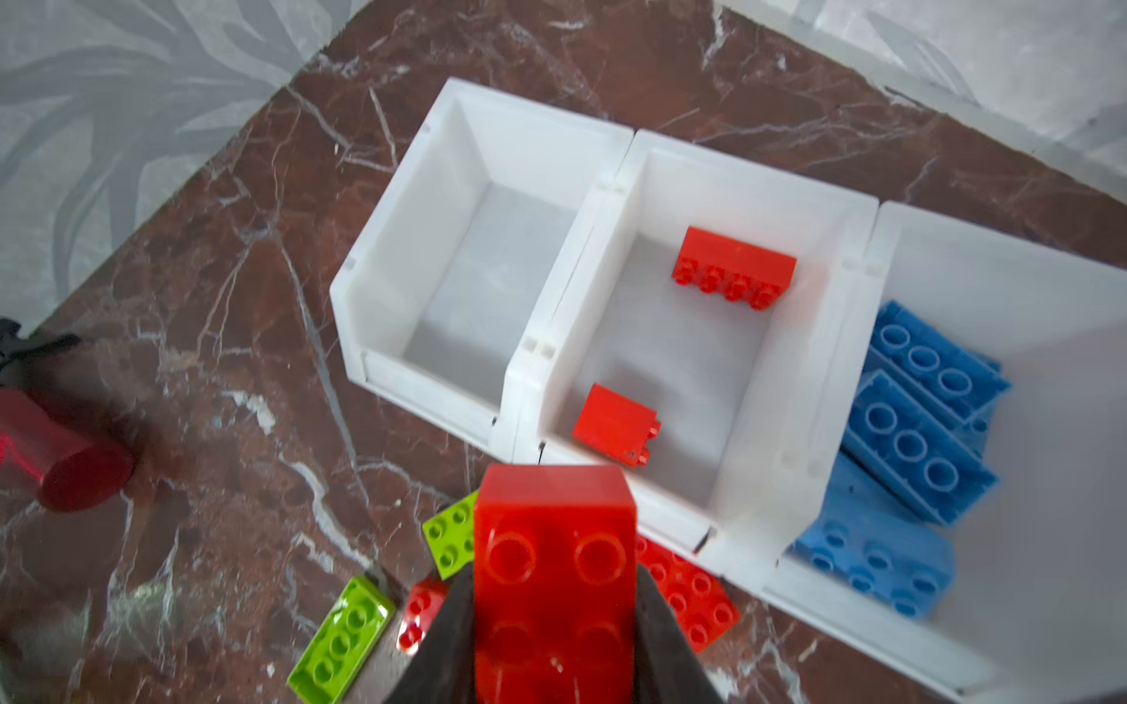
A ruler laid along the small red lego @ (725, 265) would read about 6 cm.
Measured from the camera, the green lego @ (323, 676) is 23 cm away.
